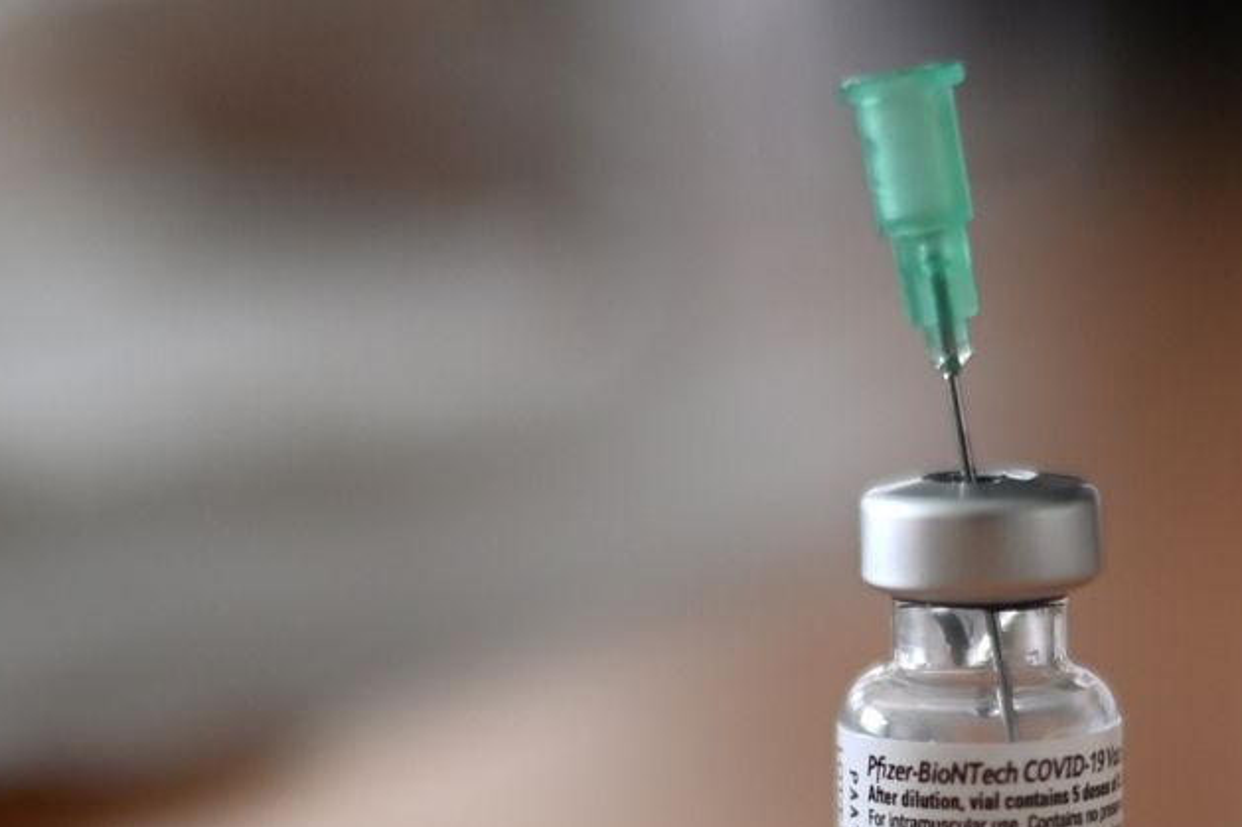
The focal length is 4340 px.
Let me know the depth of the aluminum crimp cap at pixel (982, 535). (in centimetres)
about 23.7 cm
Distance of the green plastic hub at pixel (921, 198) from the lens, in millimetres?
about 244 mm
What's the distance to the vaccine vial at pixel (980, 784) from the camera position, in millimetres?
about 239 mm
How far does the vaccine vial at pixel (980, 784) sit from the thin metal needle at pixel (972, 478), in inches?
about 0.7 in
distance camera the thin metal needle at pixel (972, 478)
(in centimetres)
about 24.2 cm
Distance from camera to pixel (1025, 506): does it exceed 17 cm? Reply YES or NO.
YES
